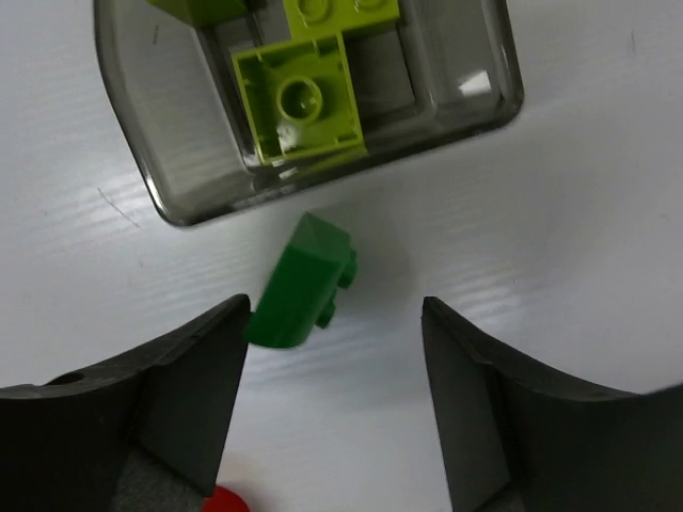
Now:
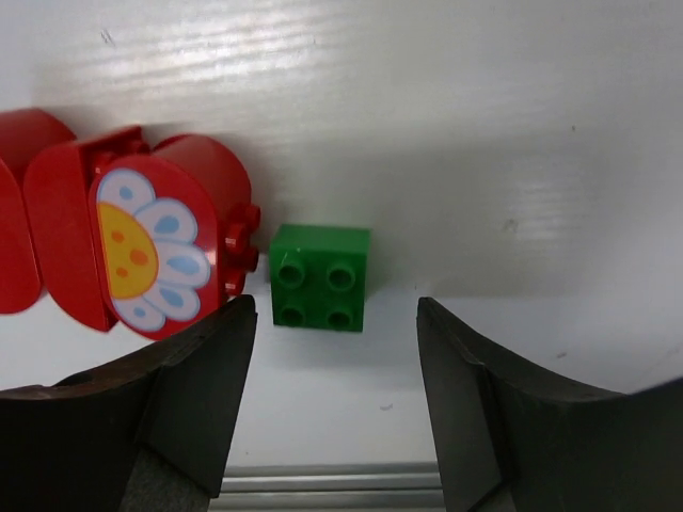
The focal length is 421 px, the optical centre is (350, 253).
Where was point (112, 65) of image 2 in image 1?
hidden
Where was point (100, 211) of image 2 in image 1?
out of view
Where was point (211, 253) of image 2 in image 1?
out of view
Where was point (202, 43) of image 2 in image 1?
hidden
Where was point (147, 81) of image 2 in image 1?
hidden
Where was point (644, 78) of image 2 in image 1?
hidden
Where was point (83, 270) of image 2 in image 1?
out of view
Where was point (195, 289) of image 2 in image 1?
out of view
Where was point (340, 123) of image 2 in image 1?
[311, 469]
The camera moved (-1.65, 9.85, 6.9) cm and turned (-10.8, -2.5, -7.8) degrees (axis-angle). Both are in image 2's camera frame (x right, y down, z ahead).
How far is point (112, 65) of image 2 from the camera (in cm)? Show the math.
Match in image 1: hidden, so can't triangulate
Depth ≈ 13.0 cm
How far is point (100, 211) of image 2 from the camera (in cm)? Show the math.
Match in image 1: out of view, so can't triangulate
Depth ≈ 11.8 cm
